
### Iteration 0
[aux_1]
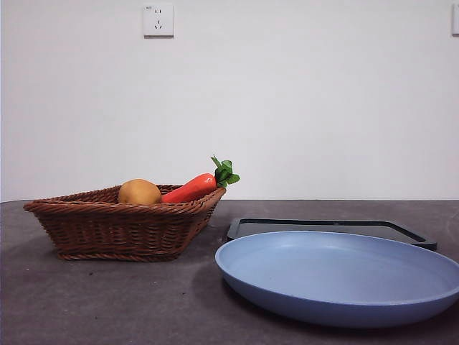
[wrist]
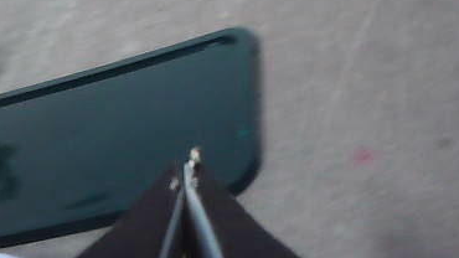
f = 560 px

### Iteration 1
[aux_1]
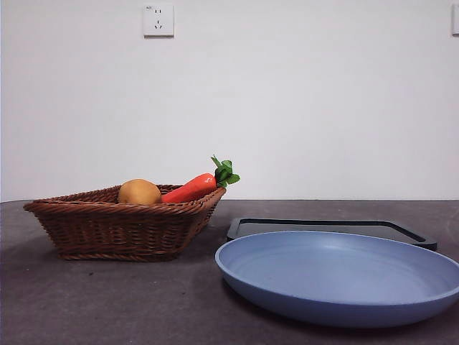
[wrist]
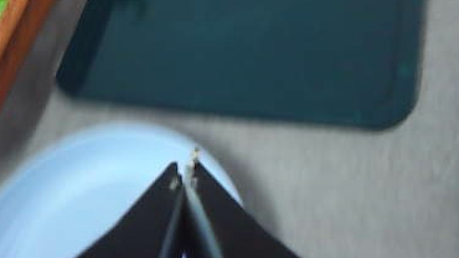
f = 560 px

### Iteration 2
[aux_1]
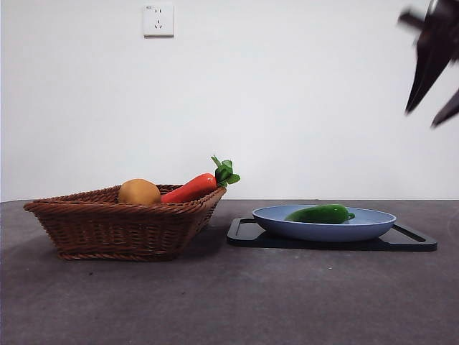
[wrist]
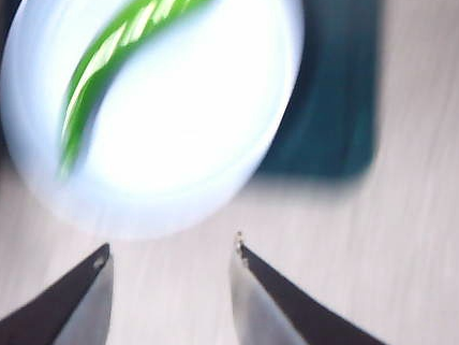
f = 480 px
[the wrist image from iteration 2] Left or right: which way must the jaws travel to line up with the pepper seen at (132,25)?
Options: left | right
left
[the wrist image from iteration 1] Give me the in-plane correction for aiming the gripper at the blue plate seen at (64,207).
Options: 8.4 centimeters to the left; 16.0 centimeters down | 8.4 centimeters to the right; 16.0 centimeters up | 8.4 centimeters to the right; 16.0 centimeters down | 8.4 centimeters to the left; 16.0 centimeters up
8.4 centimeters to the left; 16.0 centimeters down
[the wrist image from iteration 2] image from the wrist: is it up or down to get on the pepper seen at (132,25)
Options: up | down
up
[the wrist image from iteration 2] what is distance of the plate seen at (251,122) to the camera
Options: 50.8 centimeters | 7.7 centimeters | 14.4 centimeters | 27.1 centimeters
27.1 centimeters
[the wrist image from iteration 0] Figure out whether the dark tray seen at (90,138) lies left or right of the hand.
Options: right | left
left
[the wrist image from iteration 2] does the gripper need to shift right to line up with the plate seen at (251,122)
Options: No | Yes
Yes
